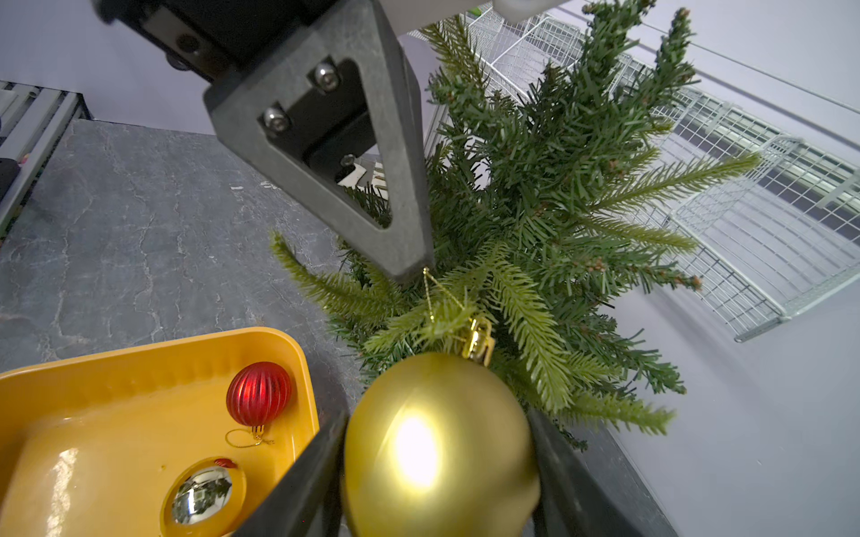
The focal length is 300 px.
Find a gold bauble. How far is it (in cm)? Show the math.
Pixel: (439, 419)
Edge pixels: (345, 444), (533, 444)
Span in pixels = 533 - 345 = 188 px
Actual span ≈ 4.7 cm
Depth = focal length × actual span / span in pixels = 300 × 4.7 / 188 = 7.5 cm
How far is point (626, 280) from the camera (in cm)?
17.3
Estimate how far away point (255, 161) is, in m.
0.091
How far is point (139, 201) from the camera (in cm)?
44.4
